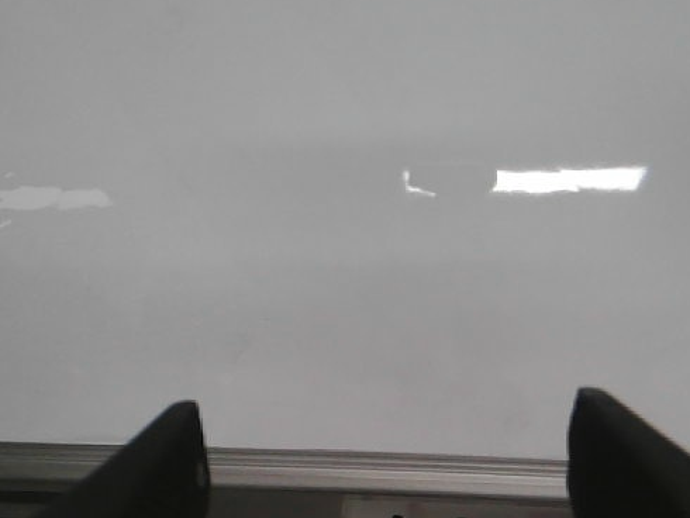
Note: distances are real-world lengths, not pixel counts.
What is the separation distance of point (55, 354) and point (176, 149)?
118 mm

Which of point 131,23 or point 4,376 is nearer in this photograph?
point 131,23

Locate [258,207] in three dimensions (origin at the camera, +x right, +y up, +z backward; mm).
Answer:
(-39, 23, -317)

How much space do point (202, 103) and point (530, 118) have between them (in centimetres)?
14.5

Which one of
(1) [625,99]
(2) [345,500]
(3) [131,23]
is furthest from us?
(2) [345,500]

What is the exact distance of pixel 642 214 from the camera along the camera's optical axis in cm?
28.9

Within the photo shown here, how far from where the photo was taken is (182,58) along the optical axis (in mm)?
312

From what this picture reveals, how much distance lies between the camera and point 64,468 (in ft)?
1.150

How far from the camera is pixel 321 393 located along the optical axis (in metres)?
0.326

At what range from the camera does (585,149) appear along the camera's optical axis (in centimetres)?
28.8

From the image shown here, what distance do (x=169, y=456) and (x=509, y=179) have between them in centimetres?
23.0

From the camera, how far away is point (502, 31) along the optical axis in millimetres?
285

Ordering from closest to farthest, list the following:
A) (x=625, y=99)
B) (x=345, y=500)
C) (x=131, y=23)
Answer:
(x=625, y=99) < (x=131, y=23) < (x=345, y=500)

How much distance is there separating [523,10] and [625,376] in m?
0.165

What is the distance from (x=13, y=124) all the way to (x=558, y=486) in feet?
0.986

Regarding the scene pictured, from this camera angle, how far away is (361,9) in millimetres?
294

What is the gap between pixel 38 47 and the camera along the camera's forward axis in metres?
0.323

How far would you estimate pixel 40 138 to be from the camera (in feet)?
1.083

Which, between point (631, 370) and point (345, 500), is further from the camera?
point (345, 500)

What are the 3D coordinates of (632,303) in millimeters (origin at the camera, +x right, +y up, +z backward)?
(126, -19, -296)

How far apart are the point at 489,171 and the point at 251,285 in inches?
4.75

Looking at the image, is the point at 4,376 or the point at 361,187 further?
the point at 4,376

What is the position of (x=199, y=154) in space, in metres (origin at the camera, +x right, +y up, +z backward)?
(-0.066, 0.048, -0.318)
